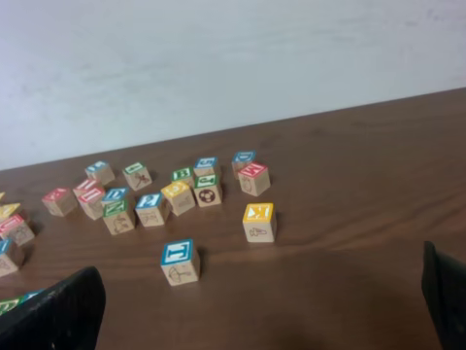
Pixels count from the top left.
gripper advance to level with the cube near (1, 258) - 21.5 centimetres
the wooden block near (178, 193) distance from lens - 40.2 centimetres
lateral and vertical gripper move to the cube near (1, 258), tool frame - Left: 29.5 centimetres, down: 16.8 centimetres
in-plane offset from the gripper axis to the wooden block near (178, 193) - Left: 9.9 centimetres, down: 11.9 centimetres
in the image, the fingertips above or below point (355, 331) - Above
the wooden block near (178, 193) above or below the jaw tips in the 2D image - Above
